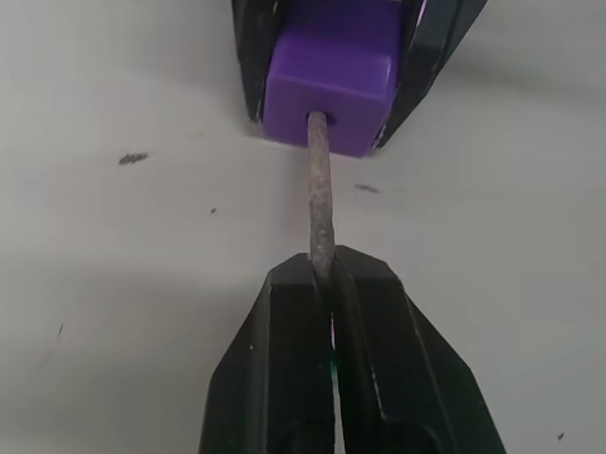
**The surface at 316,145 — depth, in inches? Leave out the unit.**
4.5

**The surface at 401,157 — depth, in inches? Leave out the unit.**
5.3

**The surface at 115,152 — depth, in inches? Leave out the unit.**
5.0

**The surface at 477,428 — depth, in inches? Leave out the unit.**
2.4

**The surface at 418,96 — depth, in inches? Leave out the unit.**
4.6

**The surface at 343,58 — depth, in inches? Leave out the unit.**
4.4

